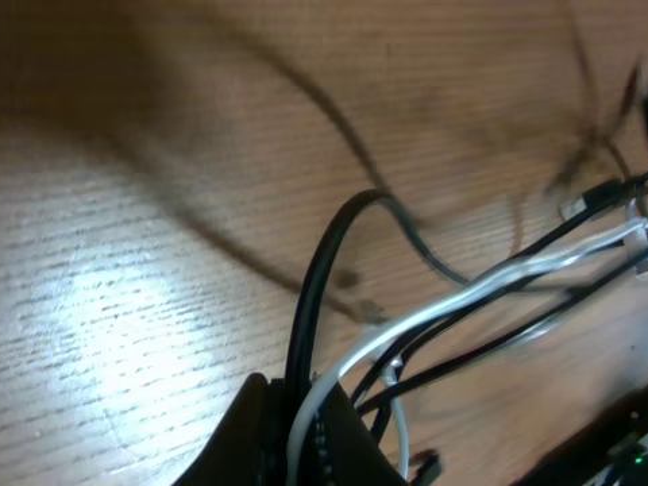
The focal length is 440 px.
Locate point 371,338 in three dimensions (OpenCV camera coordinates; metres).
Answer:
(0.022, 0.044, 0.207)

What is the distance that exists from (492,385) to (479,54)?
0.681 feet

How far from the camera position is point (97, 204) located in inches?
4.77

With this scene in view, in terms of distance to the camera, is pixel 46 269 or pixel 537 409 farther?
pixel 537 409

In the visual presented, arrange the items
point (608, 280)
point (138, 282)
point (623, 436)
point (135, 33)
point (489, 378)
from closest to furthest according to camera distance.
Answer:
point (135, 33)
point (138, 282)
point (489, 378)
point (608, 280)
point (623, 436)

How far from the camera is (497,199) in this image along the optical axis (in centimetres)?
22.4

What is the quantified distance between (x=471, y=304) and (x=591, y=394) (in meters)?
0.24

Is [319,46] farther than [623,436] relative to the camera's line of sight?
No

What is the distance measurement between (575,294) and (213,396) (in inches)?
10.20

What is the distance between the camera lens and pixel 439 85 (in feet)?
0.58

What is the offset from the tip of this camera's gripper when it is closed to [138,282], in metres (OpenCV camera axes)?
(-0.052, -0.021, 0.041)

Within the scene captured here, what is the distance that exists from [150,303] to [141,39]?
7.9 cm

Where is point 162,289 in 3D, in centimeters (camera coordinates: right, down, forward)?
(-5.4, 1.5, 14.2)

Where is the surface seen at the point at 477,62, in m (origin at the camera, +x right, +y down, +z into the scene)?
(0.062, -0.074, 0.183)

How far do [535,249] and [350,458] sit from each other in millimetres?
232

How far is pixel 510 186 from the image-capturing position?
0.23 m

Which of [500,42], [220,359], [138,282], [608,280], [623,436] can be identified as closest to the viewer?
[138,282]

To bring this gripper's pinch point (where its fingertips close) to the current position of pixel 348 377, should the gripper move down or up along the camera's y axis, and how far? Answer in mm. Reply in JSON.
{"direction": "down", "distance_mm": 31}

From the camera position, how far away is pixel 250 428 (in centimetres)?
6.8

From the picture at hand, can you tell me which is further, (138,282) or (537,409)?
(537,409)

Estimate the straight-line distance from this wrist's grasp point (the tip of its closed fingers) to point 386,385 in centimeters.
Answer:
14.7

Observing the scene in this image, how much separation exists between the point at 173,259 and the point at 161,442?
7.6cm

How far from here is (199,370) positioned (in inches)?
6.36

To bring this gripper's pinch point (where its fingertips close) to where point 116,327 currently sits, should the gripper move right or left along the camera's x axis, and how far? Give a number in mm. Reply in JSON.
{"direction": "left", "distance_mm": 60}

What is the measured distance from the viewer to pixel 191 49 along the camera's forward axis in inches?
4.74

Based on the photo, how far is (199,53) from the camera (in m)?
0.12

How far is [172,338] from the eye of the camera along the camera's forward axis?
0.493 feet
